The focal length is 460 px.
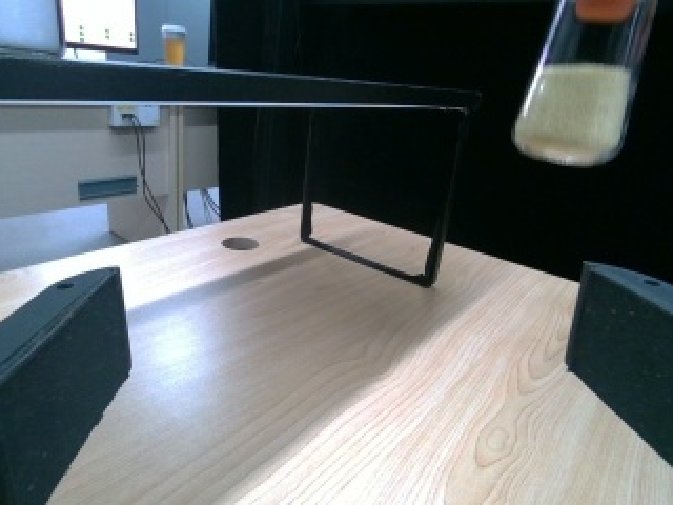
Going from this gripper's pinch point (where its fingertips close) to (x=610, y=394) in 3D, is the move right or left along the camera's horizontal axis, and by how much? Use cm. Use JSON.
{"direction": "right", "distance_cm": 5.5}

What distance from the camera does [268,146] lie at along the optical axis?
154.4cm

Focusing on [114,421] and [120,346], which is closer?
[120,346]

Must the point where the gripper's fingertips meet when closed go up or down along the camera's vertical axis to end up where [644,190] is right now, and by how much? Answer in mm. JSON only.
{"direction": "up", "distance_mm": 141}

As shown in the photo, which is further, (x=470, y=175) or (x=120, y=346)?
(x=470, y=175)

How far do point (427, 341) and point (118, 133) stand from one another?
1.583 metres

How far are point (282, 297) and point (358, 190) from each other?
92.6 cm

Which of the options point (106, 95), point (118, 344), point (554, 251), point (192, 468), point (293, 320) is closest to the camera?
point (118, 344)

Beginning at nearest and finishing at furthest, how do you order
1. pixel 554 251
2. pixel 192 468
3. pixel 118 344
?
1. pixel 118 344
2. pixel 192 468
3. pixel 554 251

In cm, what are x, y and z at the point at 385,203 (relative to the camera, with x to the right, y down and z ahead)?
(14.6, -14.9, 140.2)

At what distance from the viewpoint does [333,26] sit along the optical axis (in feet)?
4.719

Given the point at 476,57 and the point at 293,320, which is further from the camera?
the point at 476,57

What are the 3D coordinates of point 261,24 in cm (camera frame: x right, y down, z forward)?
(-25.5, -77.3, 152.8)

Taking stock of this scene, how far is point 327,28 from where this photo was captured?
1.455 meters

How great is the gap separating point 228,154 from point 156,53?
30.03 inches

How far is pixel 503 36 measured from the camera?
1.146 metres

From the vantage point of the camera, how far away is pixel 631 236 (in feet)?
3.488

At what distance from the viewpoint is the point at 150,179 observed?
1.841 metres

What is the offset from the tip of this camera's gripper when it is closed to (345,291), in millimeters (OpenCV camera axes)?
(11, 44, 501)

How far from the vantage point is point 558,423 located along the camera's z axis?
39.7 cm

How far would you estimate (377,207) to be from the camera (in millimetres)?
1426

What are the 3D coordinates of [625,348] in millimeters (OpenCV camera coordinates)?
(56, 19, 94)

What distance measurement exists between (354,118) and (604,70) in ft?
3.845

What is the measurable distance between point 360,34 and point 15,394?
4.905ft

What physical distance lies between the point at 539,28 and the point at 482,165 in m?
0.333

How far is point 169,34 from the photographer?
1629mm

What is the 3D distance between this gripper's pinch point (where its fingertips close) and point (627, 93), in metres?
0.276
